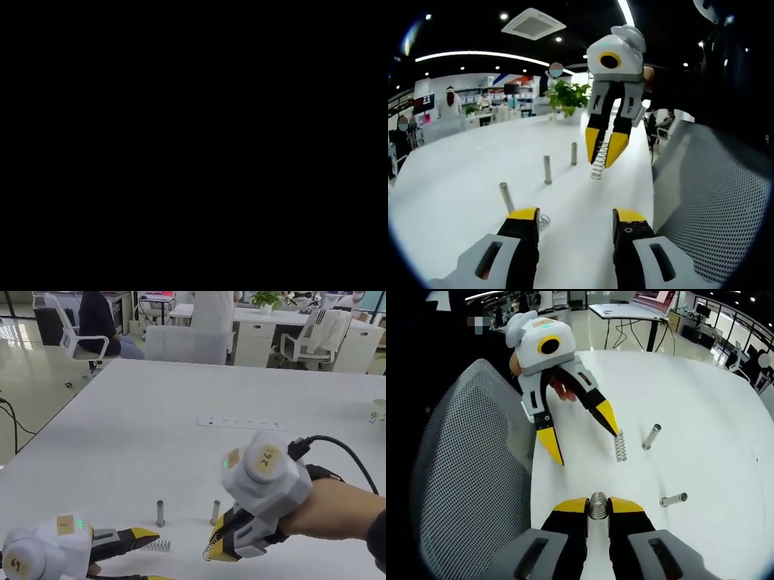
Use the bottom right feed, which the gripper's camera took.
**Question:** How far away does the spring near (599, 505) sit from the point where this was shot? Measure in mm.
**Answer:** 108

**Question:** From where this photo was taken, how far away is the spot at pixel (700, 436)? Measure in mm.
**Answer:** 221

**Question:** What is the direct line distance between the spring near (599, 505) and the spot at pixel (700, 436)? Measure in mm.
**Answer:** 273

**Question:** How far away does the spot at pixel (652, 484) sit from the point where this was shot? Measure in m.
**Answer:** 0.190

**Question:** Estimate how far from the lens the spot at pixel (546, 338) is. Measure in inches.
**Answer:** 4.8

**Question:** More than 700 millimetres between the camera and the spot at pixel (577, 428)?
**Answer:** no

